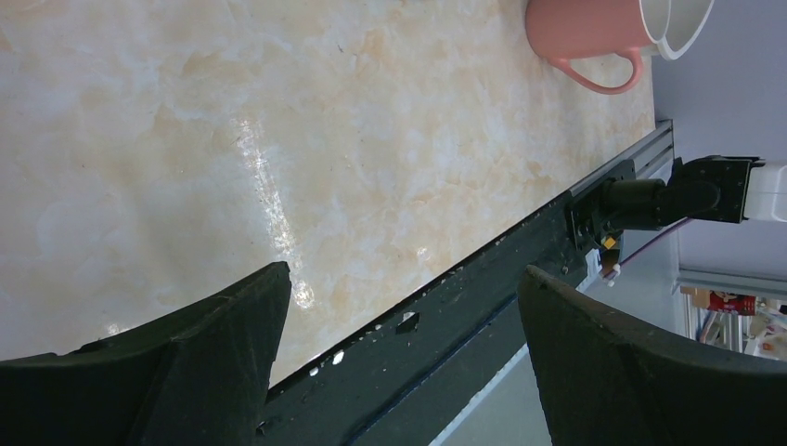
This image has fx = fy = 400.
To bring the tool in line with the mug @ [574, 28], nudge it right.
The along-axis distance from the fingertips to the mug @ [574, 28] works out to 0.276 metres.
